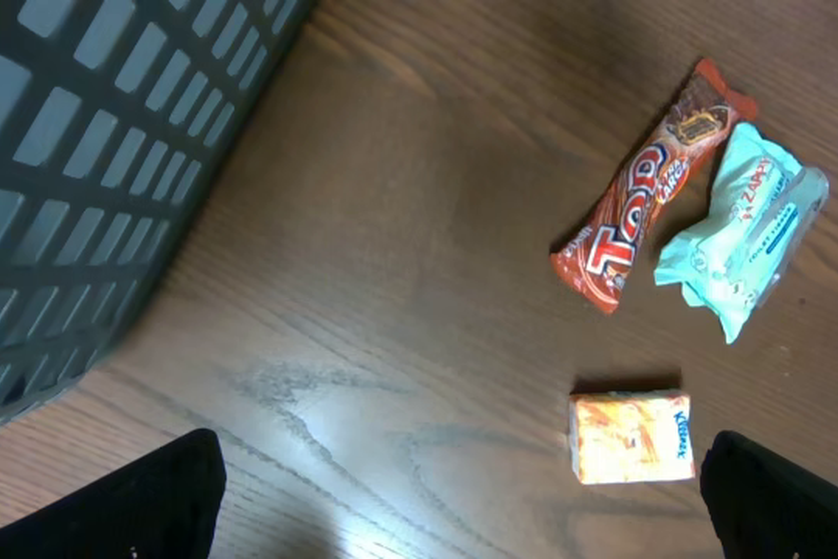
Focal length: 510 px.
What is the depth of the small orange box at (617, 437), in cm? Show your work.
Actual size ≈ 7.1 cm
Edge pixels: (572, 440), (688, 434)
Apparent size = sqrt((688 - 572)^2 + (440 - 434)^2) = 116 px
Distance = focal length * actual size / apparent size = 510 * 7.1 / 116 = 31.2 cm
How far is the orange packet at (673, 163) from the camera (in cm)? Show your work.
Actual size ≈ 16.8 cm
Edge pixels: (577, 289), (730, 90)
Apparent size = sqrt((730 - 577)^2 + (289 - 90)^2) = 251 px
Distance = focal length * actual size / apparent size = 510 * 16.8 / 251 = 34.1 cm
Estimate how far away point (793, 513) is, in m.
0.070
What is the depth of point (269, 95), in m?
0.324
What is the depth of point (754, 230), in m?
0.301
